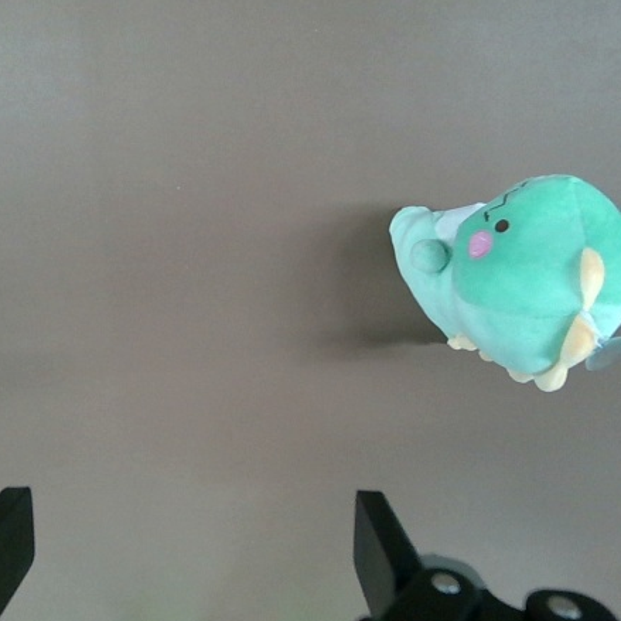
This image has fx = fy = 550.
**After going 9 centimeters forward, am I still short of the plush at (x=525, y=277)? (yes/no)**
Yes.

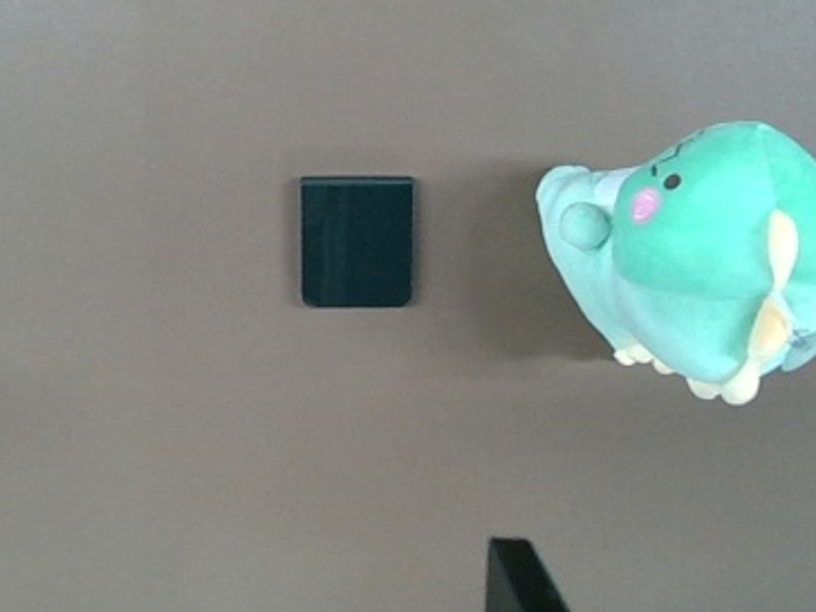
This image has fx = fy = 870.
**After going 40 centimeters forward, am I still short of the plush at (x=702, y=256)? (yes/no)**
No.

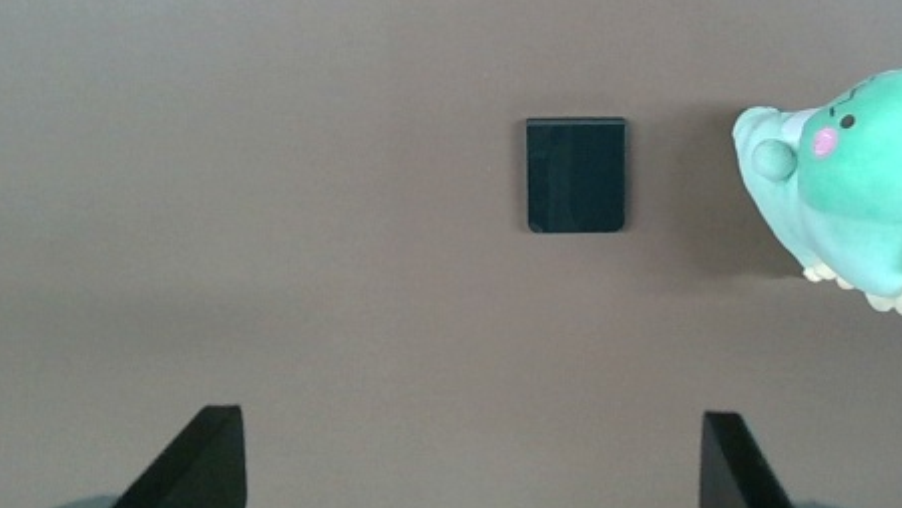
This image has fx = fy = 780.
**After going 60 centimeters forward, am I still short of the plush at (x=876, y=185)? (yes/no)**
No.

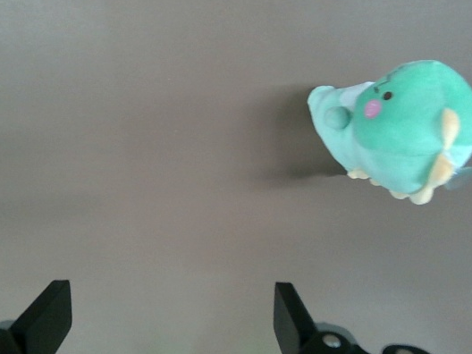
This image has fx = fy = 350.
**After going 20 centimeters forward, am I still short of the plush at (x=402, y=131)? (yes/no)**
No.

